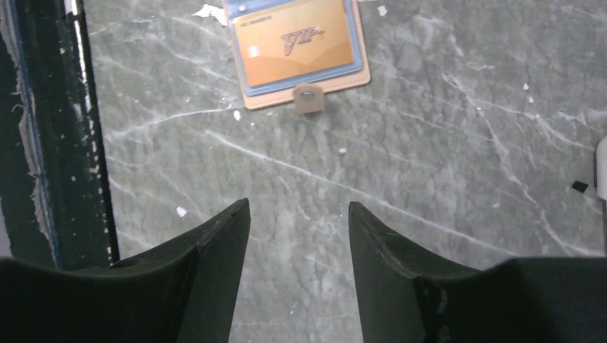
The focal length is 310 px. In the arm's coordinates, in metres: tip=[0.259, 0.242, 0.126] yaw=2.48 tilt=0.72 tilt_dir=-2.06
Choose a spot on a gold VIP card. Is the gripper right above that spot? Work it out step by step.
Gold VIP card: pixel (295, 36)
Spot straight below the gripper: (323, 170)
Gap right in the picture ≈ -0.022 m
Gap up in the picture ≈ 0.106 m
Picture right, in the arm's axes = (cos(yaw), sin(yaw)) = (cos(2.48), sin(2.48)) = (-0.789, 0.614)
Picture up, in the arm's axes = (-sin(yaw), cos(yaw)) = (-0.614, -0.789)
Move = gap right × picture right + gap up × picture up = -0.022 × (-0.789, 0.614) + 0.106 × (-0.614, -0.789) = (-0.048, -0.097) m
Goal = tip + move = (0.259, 0.242) + (-0.048, -0.097) = (0.211, 0.145) m
Length of the move = √((-0.048)² + (-0.097)²) = 0.108 m
Lined up (within 0.02 m)? 0.108 ≥ 0.02, so no
